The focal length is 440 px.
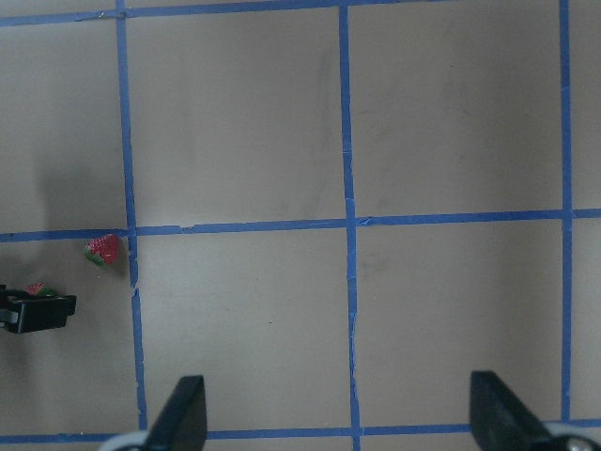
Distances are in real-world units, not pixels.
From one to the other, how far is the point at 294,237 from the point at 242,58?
0.202 metres

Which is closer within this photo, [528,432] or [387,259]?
[528,432]

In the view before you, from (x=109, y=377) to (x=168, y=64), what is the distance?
35.6 cm

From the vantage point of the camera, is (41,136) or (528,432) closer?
(528,432)

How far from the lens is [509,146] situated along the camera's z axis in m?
0.472

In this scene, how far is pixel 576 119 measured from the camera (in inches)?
18.45

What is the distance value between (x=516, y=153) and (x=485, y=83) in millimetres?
84

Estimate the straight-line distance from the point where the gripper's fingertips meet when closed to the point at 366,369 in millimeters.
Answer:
350

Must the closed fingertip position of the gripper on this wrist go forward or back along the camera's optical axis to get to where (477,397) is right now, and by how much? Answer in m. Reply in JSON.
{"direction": "back", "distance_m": 0.021}

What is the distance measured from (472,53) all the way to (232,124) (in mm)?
270

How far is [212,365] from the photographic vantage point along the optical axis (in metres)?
0.493

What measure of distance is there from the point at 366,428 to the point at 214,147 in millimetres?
359

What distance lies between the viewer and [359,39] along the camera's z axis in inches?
18.43

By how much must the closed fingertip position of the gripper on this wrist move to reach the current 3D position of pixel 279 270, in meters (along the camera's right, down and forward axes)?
(-0.037, -0.010, 0.325)

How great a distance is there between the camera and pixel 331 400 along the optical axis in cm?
49.3

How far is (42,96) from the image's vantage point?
47.7 centimetres

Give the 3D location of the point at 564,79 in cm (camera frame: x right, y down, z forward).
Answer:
(28.3, -15.9, 46.6)

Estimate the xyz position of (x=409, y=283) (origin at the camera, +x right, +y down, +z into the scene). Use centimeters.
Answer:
(12.0, 6.2, 48.4)

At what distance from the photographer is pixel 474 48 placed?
46.6cm

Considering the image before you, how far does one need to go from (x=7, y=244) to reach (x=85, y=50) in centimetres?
23.4

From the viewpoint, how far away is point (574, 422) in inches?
19.25

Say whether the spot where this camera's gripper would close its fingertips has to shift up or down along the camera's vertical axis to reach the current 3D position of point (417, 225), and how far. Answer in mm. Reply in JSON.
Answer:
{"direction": "up", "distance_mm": 59}

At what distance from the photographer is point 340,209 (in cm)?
48.0

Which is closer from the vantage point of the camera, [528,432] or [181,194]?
[528,432]

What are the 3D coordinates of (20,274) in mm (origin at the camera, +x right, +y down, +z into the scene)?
(-317, 54, 489)
